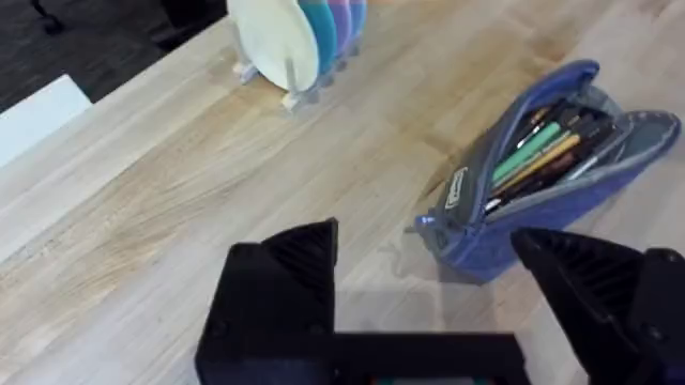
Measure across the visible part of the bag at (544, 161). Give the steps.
Physical span: about 23.6 cm
Endpoints: (428, 248), (618, 106)
Apparent span = sqrt((618 - 428)^2 + (248 - 106)^2) = 237 px
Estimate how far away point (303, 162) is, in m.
0.39
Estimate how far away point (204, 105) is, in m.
0.41
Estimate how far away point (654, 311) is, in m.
0.14
